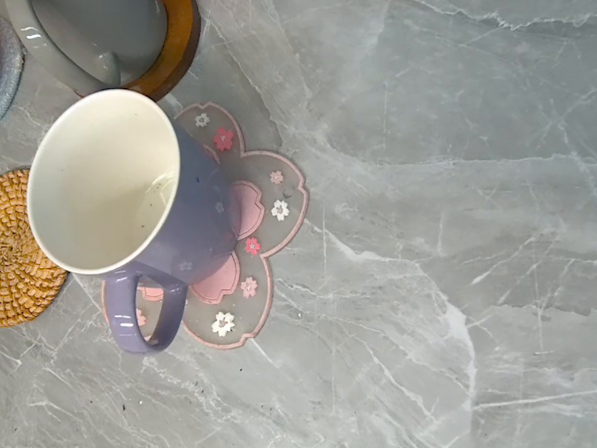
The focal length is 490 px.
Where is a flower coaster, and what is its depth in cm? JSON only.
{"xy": [227, 299], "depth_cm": 30.4}
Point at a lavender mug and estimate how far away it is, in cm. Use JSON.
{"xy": [107, 191], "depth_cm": 28.7}
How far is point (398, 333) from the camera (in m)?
0.276
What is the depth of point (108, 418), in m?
0.312
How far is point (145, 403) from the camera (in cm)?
30.8
